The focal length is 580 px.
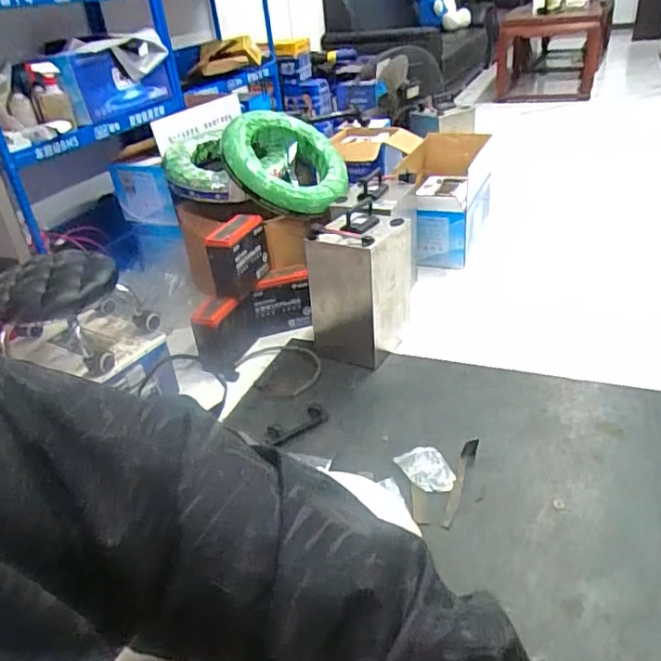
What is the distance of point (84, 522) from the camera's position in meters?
0.27

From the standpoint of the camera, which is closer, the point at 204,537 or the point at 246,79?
the point at 204,537

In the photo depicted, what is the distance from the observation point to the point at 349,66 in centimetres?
261.0

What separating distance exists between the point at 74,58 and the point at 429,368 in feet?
4.15

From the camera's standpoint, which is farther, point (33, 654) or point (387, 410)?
point (387, 410)

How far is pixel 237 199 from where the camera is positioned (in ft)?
5.22

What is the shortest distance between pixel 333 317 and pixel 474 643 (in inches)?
48.70

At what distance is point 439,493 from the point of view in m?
1.11

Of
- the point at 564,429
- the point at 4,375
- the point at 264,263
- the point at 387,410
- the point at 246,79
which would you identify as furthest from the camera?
the point at 246,79

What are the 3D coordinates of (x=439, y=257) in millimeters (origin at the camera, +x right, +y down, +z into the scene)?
(345, -230, 1846)

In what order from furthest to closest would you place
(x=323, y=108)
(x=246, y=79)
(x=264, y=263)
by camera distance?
(x=323, y=108)
(x=246, y=79)
(x=264, y=263)

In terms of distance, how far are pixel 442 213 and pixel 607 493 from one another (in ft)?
3.21

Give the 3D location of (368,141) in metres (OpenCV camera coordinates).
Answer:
(0.132, -0.662, 2.047)

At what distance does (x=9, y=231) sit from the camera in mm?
1444

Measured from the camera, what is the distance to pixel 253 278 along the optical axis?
5.257 feet

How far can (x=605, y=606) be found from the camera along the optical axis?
0.91 metres

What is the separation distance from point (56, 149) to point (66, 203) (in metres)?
0.54

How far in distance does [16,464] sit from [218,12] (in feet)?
7.72

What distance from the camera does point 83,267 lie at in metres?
1.27

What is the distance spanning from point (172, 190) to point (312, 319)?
594mm

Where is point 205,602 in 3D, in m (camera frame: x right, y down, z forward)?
(-0.064, 0.140, 0.301)

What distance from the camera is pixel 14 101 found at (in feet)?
5.14
